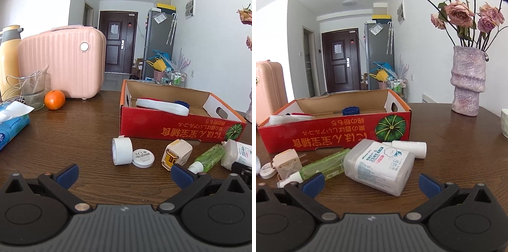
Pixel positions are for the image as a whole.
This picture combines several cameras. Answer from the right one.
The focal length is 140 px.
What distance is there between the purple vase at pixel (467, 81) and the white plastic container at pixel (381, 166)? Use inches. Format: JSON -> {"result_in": 16.4}
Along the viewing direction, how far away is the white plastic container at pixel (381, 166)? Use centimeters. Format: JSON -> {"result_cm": 17.0}
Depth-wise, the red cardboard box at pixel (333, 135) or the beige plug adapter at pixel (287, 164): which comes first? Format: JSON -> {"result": "beige plug adapter"}
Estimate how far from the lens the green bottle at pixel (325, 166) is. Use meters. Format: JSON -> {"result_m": 0.192}
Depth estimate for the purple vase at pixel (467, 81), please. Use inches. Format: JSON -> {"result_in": 15.8}
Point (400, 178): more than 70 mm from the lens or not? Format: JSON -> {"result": true}
